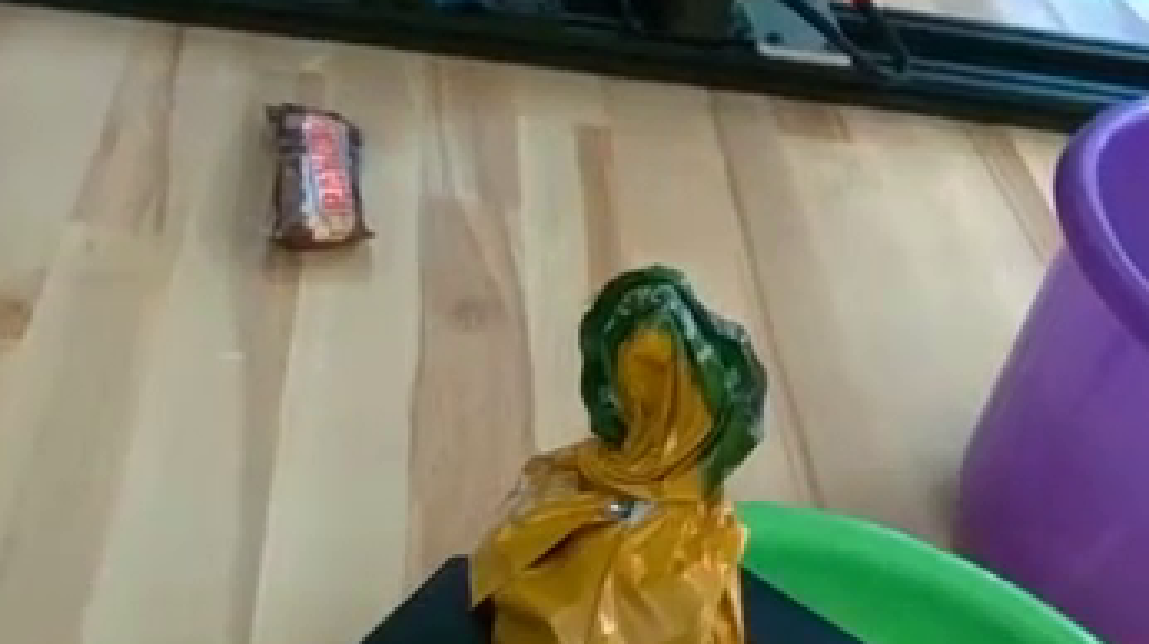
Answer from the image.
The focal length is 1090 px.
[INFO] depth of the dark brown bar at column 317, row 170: 42 centimeters
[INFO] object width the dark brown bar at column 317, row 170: 3 centimeters
